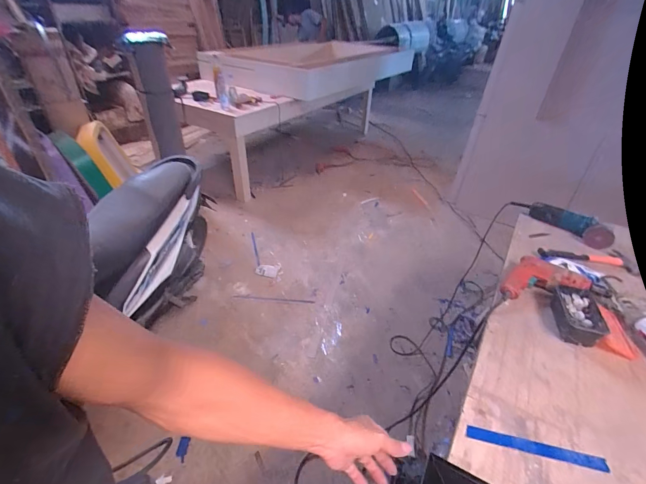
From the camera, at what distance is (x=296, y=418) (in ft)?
1.378

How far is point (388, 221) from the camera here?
242.5 centimetres

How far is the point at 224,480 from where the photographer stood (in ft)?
3.870

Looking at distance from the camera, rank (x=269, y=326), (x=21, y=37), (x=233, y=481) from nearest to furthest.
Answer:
1. (x=233, y=481)
2. (x=269, y=326)
3. (x=21, y=37)

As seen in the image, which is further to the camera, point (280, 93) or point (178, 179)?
point (280, 93)

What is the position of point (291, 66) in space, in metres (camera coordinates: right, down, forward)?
(-0.241, -1.337, 2.480)

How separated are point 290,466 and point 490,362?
0.908 meters

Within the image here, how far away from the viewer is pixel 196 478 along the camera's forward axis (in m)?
1.179

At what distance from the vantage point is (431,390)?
1429mm

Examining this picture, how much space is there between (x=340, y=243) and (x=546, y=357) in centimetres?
157.1

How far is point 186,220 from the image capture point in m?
1.492

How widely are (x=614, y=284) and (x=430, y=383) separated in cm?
84.7

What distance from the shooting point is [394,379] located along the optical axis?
1467 mm

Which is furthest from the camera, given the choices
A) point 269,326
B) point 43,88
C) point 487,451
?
point 43,88

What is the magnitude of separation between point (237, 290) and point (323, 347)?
62.4cm

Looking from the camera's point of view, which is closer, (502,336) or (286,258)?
(502,336)

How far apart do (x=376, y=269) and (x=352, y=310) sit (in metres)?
0.362

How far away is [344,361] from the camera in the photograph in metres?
1.550

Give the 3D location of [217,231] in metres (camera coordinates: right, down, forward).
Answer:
(-0.730, -0.076, 2.249)

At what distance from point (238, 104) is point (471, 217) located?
184.9 cm

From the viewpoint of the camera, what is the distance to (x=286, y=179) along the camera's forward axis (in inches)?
114.62

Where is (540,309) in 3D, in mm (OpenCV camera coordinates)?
(544, 168, 812)

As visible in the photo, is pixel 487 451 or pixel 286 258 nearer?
pixel 487 451
